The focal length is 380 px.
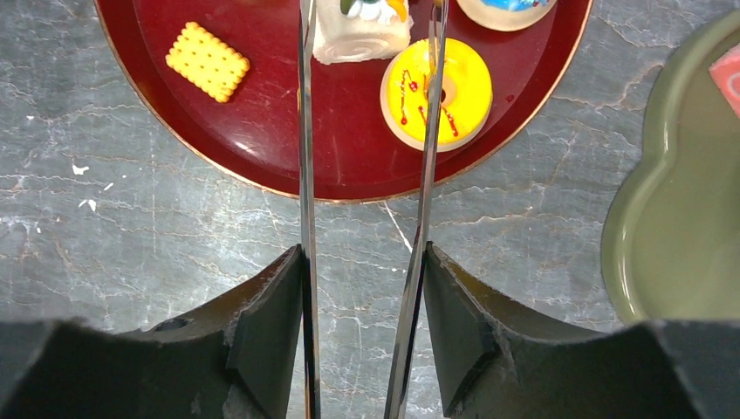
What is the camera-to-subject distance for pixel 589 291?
26.7 cm

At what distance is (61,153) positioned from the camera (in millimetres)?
256

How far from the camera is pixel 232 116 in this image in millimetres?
250

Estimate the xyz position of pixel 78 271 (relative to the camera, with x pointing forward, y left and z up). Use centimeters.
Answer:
(26.3, 20.4, -4.3)

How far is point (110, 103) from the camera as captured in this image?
0.253 meters

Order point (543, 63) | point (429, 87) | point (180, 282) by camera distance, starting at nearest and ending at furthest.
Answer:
1. point (429, 87)
2. point (543, 63)
3. point (180, 282)

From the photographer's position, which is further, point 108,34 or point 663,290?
point 663,290

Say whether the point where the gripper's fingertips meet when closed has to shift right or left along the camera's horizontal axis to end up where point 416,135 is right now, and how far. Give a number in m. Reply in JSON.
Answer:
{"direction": "right", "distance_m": 0.031}

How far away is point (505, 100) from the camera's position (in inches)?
9.83

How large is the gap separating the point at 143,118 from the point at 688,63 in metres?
0.360

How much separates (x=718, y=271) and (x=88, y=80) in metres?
0.450

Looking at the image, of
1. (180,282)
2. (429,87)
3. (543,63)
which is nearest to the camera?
(429,87)

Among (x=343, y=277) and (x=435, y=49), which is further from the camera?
(x=343, y=277)

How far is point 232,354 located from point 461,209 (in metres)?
0.214

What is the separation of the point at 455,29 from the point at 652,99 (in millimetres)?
140

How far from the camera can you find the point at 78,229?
0.261m

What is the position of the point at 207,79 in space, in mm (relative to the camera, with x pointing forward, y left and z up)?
(240, 103, 84)

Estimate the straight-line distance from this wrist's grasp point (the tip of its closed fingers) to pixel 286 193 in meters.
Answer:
0.101

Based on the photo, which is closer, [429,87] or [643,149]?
[429,87]

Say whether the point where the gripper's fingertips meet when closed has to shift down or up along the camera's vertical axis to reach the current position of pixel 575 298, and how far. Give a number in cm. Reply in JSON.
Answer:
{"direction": "down", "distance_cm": 4.6}

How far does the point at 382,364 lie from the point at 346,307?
5.0cm

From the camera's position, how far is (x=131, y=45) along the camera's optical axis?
0.234m

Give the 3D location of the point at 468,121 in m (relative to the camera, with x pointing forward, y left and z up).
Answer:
(0.224, -0.059, 0.053)

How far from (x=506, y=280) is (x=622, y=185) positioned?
0.339 feet

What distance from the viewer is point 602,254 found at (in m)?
0.264

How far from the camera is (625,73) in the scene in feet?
0.831

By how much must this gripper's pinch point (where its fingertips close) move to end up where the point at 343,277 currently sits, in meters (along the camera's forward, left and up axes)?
(0.115, 0.016, -0.030)
